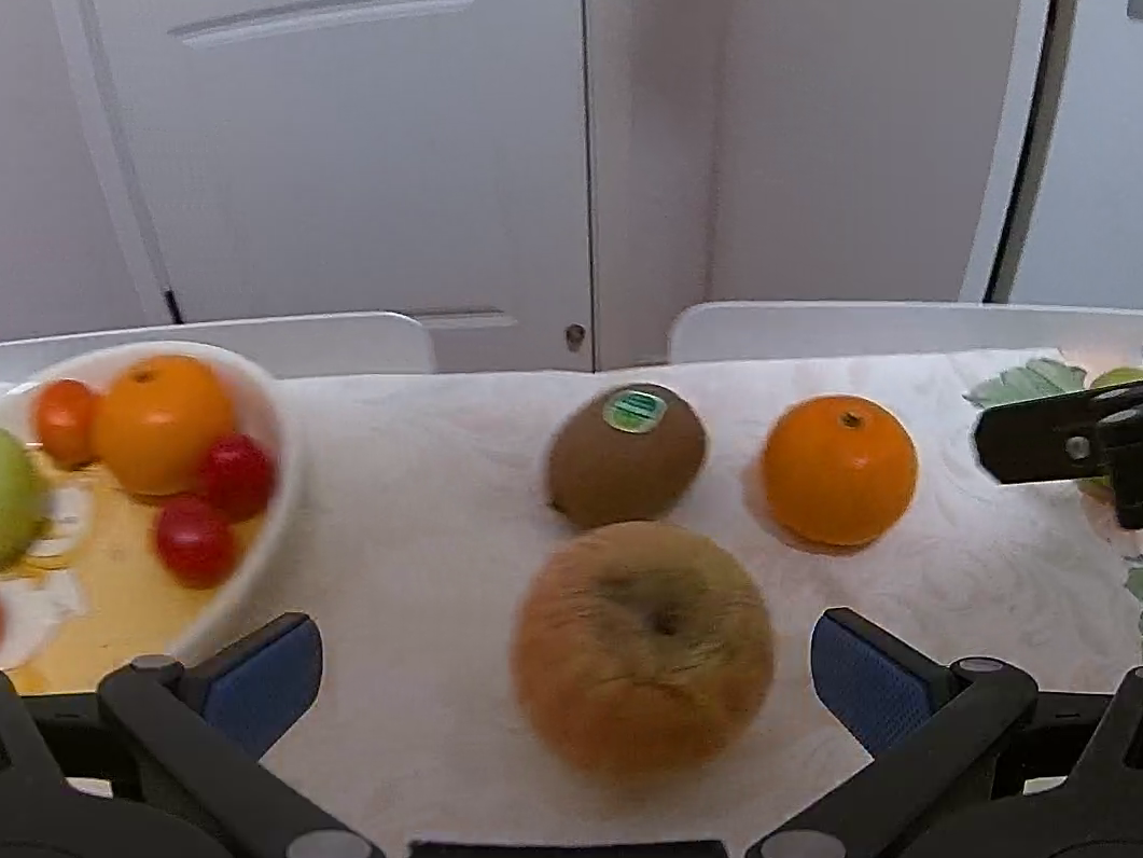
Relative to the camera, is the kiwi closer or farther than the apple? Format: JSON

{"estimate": "farther"}

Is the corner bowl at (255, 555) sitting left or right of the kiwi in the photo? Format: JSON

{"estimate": "left"}

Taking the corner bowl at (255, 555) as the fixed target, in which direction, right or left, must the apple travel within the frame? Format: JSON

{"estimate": "left"}

